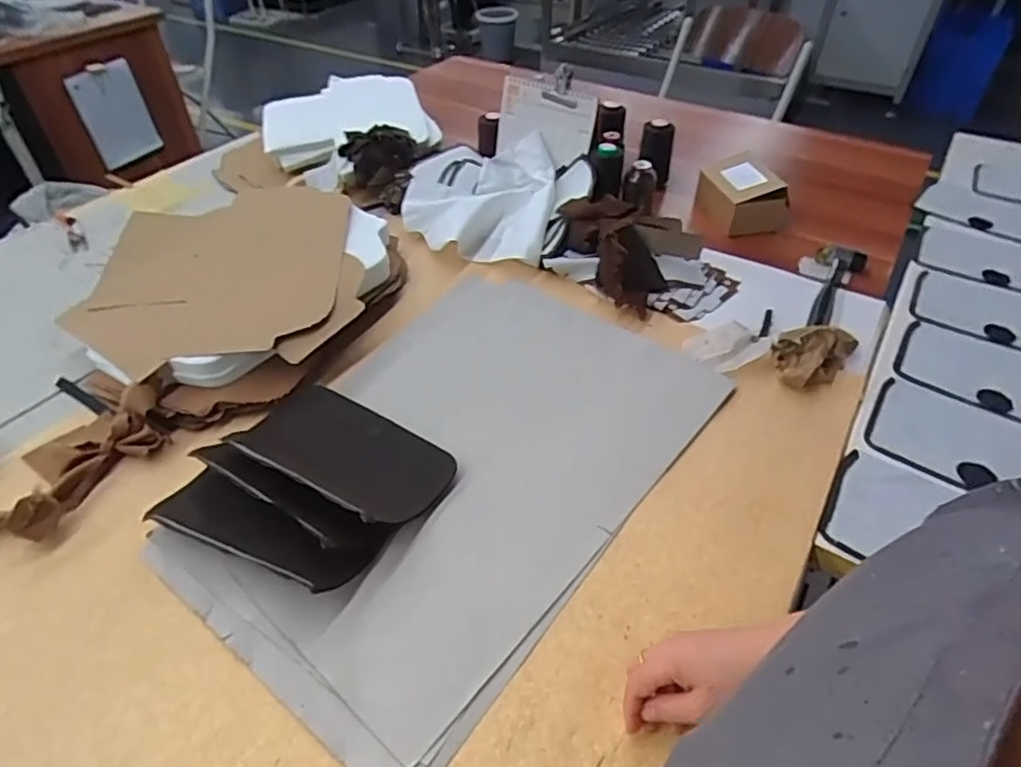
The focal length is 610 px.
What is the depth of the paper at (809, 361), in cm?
77.6
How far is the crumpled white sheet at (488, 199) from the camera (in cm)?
103.8
